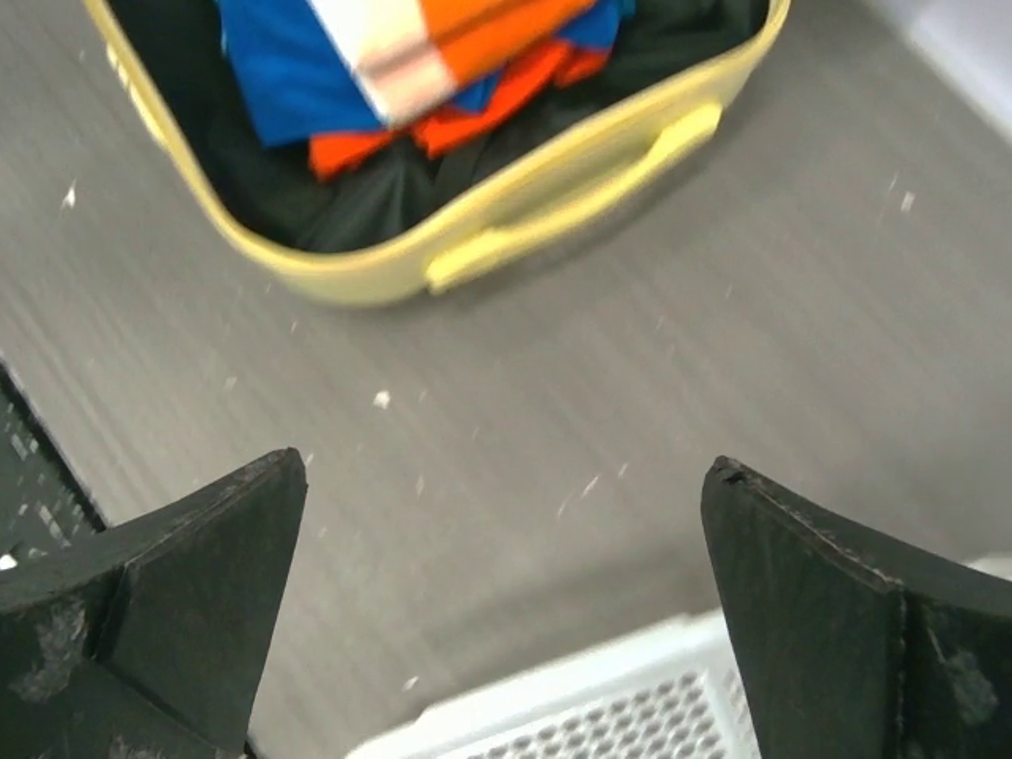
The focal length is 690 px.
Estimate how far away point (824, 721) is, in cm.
9.2
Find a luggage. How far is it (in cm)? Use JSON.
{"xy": [543, 174], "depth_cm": 38.5}
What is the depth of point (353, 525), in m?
0.450
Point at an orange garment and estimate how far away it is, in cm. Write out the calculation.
Location: (557, 62)
Endpoints: (315, 171), (607, 50)
Size in pixels = √((607 - 315)² + (171 - 50)²) = 316 px
Actual size ≈ 22.0 cm
Depth = focal length × actual size / size in pixels = 690 × 22.0 / 316 = 48.0 cm
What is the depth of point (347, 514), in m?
0.452
